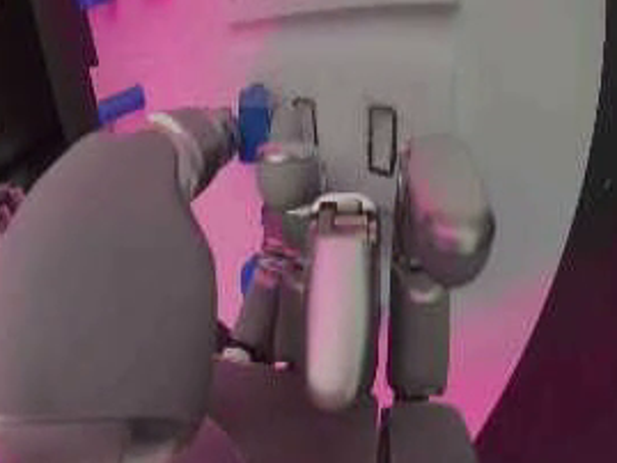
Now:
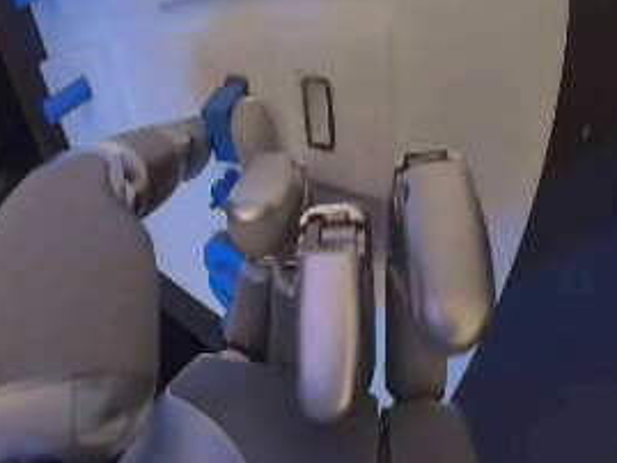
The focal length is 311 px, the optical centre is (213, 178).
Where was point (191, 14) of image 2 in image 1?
[263, 38]
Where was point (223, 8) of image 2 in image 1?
[297, 35]
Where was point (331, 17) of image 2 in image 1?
[400, 54]
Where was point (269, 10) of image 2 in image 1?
[342, 42]
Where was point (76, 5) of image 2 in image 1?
[140, 16]
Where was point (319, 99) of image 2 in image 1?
[385, 127]
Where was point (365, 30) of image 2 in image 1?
[430, 70]
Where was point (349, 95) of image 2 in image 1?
[412, 125]
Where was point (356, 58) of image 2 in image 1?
[420, 94]
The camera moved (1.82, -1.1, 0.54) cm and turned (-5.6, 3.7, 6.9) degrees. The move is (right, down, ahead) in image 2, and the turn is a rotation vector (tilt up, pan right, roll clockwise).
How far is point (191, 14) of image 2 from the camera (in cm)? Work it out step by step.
Match in image 1: (263, 38)
Lens distortion: too large to triangulate
Depth ≈ 13.6 cm
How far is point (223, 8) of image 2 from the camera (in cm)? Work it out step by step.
Match in image 1: (297, 35)
Lens distortion: too large to triangulate
Depth ≈ 12.2 cm
